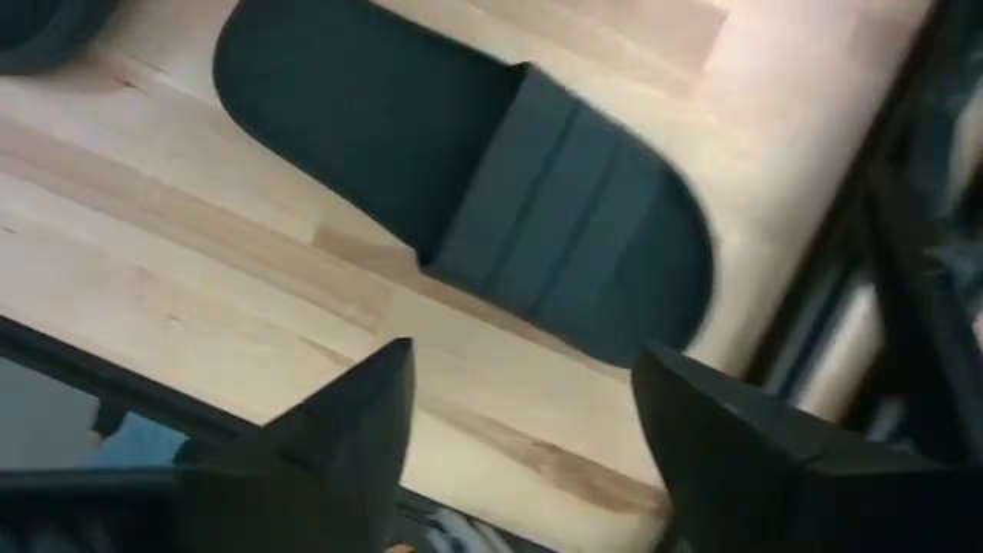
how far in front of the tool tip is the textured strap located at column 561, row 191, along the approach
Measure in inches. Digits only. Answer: 3.3
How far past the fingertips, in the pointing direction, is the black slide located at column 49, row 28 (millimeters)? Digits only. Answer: 135
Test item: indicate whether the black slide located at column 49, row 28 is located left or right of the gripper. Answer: left
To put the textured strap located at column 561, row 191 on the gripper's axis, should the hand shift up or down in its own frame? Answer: up
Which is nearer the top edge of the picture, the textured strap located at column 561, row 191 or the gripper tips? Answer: the textured strap located at column 561, row 191
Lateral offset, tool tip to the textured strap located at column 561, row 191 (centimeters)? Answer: 1.5 to the right
